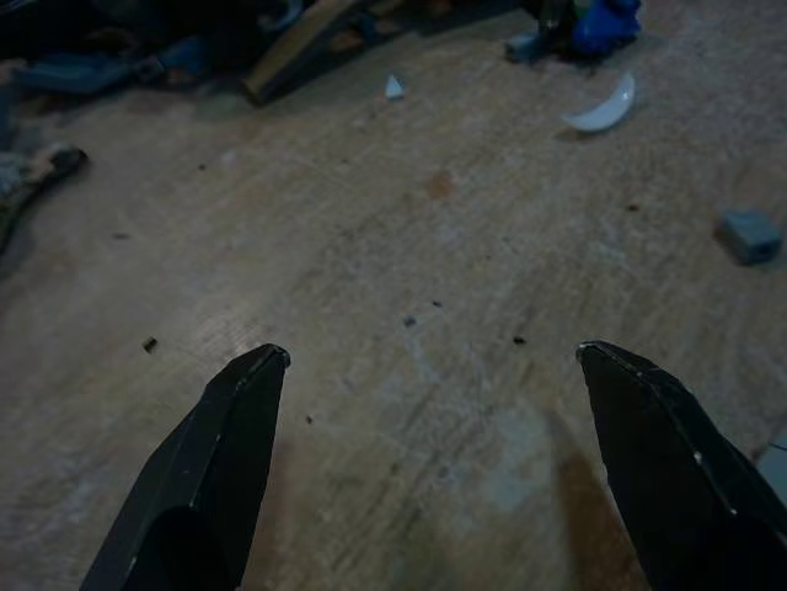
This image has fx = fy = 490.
Do you think the white curved scrap or the small grey block is closer to the camera?
Should be the small grey block.
What is the distance between the small grey block and the white curved scrap, measured point to point? (in cm)
It comes to 8.1cm.
Does the small grey block stretch wider than 0.8cm? (yes/no)
Yes.
